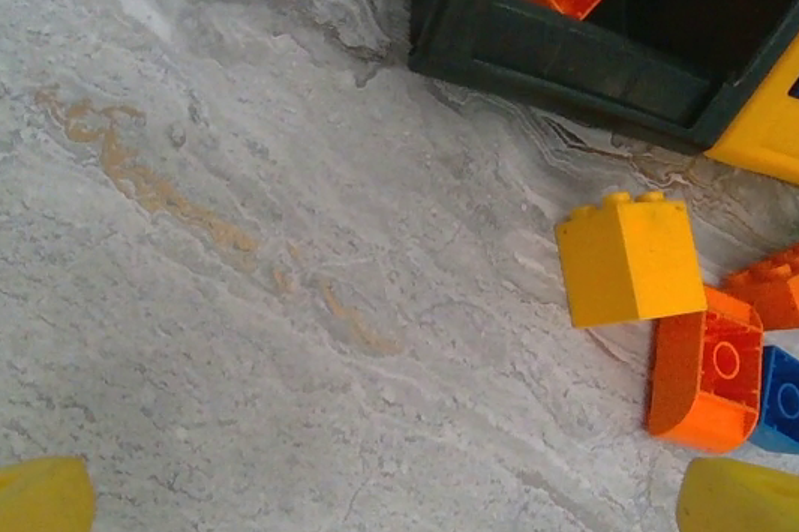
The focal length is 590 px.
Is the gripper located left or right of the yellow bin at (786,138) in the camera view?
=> Left.
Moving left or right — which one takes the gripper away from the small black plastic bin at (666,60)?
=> Left.
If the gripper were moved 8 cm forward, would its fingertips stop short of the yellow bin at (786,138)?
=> Yep.
